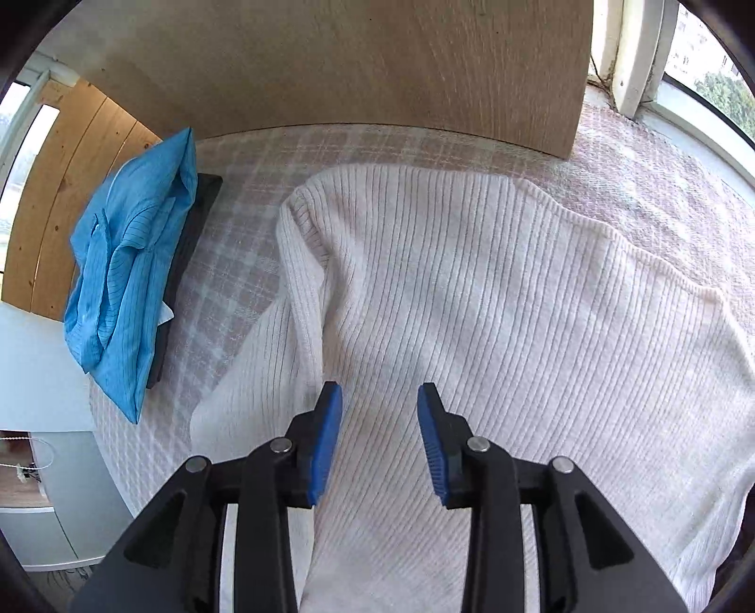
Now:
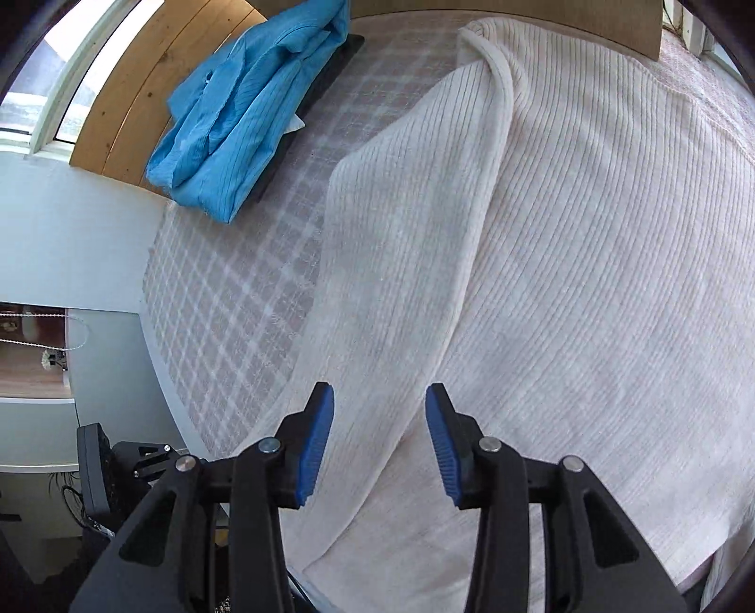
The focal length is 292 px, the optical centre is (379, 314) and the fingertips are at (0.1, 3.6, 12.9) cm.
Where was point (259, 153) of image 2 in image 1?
[141, 355]
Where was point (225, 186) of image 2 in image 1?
[123, 394]
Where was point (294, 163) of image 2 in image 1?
[175, 350]
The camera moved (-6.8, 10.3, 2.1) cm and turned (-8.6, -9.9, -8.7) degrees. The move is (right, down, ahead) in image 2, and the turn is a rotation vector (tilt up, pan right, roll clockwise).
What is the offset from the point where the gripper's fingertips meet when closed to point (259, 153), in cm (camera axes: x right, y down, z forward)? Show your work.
In image 1: (141, 355)
Lens distortion: too large to triangulate
Depth ≈ 20.2 cm
Right of the camera ≈ -10.1 cm
Down from the camera ≈ -13.6 cm
From the fingertips = (right, down, depth) − fingertips = (-10.1, -13.6, 20.2) − (0.1, 3.6, 12.9) = (-10.2, -17.2, 7.3) cm
Would the fingertips close on that exact spot? no
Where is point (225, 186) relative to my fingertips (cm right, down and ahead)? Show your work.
In image 1: (123, 394)
Lens distortion: too large to triangulate
Depth ≈ 19.7 cm
Right of the camera ≈ -12.6 cm
Down from the camera ≈ -10.5 cm
From the fingertips = (right, down, depth) − fingertips = (-12.6, -10.5, 19.7) − (0.1, 3.6, 12.9) = (-12.7, -14.1, 6.8) cm
Would the fingertips close on that exact spot? no
